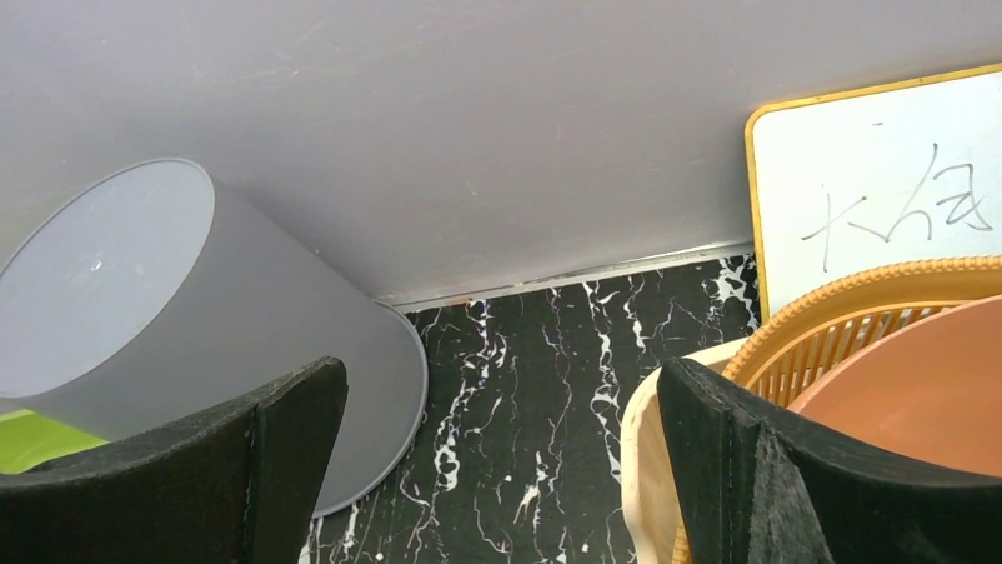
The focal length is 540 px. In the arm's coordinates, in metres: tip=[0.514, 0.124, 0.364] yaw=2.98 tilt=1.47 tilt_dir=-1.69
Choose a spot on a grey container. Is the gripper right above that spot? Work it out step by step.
Grey container: at (170, 303)
Going straight down, the gripper lands at: (652, 557)
Offset right in the picture ≈ -0.241 m
Offset up in the picture ≈ 0.115 m
Picture right, in the arm's axes = (cos(yaw), sin(yaw)) = (cos(2.98), sin(2.98)) = (-0.987, 0.161)
Picture up, in the arm's axes = (-sin(yaw), cos(yaw)) = (-0.161, -0.987)
Move = offset right × picture right + offset up × picture up = -0.241 × (-0.987, 0.161) + 0.115 × (-0.161, -0.987) = (0.219, -0.152) m
New position = tip + move = (0.514, 0.124) + (0.219, -0.152) = (0.733, -0.028) m
Distance to move = √(0.219² + (-0.152)²) = 0.267 m
Lined up (within 0.02 m)? 0.267 ≥ 0.02, so no
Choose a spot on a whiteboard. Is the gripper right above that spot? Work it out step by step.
Whiteboard: at (906, 169)
Going straight down, the gripper lands at: (652, 557)
Offset right in the picture ≈ 0.238 m
Offset up in the picture ≈ 0.239 m
Picture right, in the arm's axes = (cos(yaw), sin(yaw)) = (cos(2.98), sin(2.98)) = (-0.987, 0.161)
Picture up, in the arm's axes = (-sin(yaw), cos(yaw)) = (-0.161, -0.987)
Move = offset right × picture right + offset up × picture up = 0.238 × (-0.987, 0.161) + 0.239 × (-0.161, -0.987) = (-0.273, -0.198) m
New position = tip + move = (0.514, 0.124) + (-0.273, -0.198) = (0.241, -0.074) m
Distance to move = √((-0.273)² + (-0.198)²) = 0.337 m
Lined up (within 0.02 m)? 0.337 ≥ 0.02, so no
